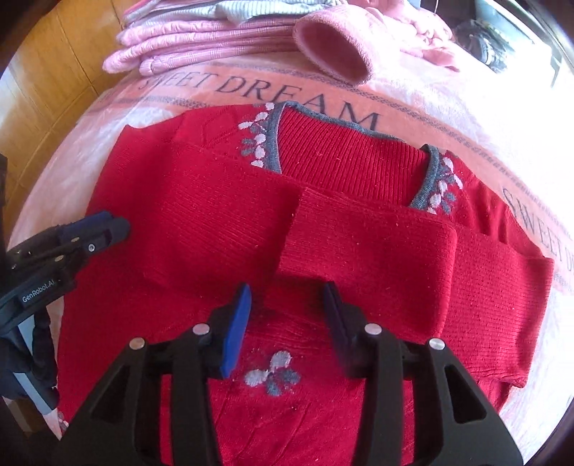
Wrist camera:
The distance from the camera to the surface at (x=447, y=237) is 0.111 metres.
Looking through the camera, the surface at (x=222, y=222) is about 0.137 metres away.
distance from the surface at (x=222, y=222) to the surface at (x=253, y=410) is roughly 0.122 metres
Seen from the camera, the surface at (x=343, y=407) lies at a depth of 0.100 metres.
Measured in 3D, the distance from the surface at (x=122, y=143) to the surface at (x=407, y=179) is 0.283 metres.
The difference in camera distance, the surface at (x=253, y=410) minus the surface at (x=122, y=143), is -0.072 metres.
